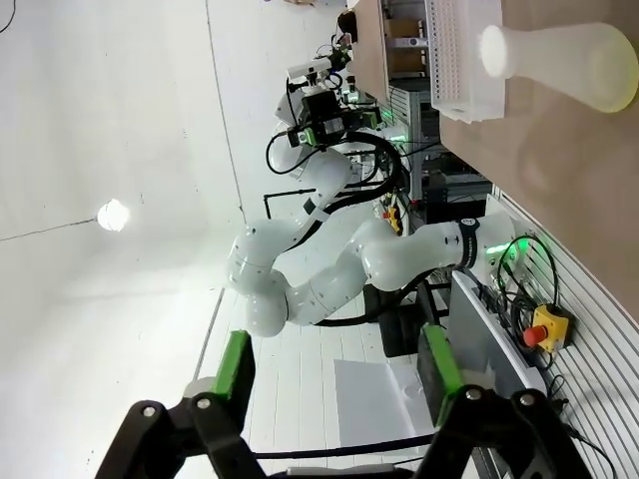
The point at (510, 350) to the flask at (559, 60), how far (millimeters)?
767
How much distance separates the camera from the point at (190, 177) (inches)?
151.7
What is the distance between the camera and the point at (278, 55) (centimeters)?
329.7
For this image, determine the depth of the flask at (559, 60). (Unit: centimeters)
20.7
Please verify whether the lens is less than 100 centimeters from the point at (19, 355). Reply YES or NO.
NO
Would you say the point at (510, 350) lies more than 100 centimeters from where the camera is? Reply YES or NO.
NO
